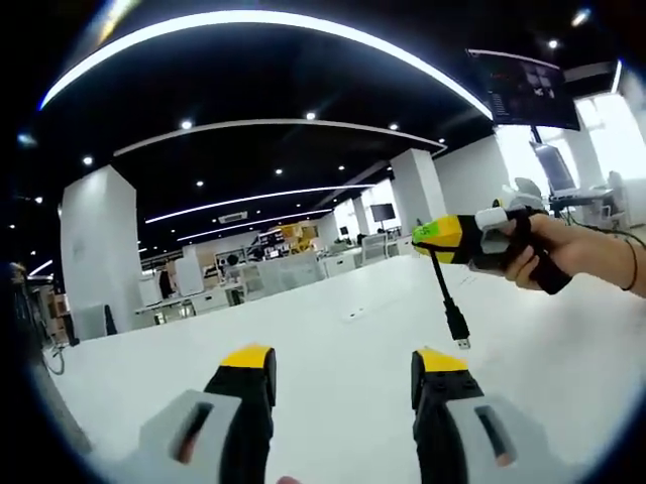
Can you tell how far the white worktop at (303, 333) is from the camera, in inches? 17.2 inches
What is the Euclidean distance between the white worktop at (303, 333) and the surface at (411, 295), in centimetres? 27.7 centimetres
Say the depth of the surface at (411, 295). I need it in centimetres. 50.5 centimetres
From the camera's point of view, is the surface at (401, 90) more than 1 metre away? yes
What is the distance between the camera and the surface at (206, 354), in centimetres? 37.4 centimetres
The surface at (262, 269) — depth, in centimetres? 141.0 centimetres
